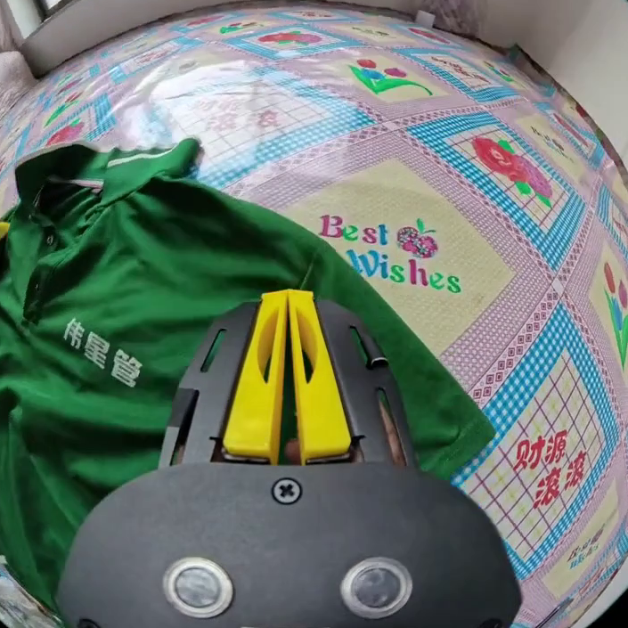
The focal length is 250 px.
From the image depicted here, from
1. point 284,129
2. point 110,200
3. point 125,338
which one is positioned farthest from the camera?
point 284,129

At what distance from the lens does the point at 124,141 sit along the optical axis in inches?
10.14

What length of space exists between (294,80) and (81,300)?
1.451ft

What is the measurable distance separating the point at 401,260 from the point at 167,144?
0.329m

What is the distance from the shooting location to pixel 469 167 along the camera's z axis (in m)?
0.263

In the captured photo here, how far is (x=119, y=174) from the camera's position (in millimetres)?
214

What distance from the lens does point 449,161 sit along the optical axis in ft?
0.863

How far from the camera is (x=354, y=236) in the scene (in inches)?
8.72

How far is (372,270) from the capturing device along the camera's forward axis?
21.3 centimetres

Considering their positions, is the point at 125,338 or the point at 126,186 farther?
the point at 126,186

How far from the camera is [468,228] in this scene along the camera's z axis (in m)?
0.232

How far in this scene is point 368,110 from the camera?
0.284 m

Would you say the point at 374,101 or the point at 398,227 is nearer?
the point at 398,227

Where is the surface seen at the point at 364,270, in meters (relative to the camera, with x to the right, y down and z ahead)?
(0.044, -0.038, 0.212)

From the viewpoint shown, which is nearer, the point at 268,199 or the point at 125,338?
the point at 125,338

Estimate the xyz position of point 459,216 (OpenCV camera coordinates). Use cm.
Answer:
(16.0, -10.3, 23.5)

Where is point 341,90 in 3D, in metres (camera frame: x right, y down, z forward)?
(0.051, -0.351, 0.299)

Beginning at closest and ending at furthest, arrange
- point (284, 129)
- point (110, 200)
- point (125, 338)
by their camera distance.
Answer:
point (125, 338) < point (110, 200) < point (284, 129)

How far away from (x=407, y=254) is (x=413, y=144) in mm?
175

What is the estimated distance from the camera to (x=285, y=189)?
0.234 meters

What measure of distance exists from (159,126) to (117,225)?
0.211m

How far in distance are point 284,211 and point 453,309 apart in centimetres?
18.2

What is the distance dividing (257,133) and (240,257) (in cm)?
19.5
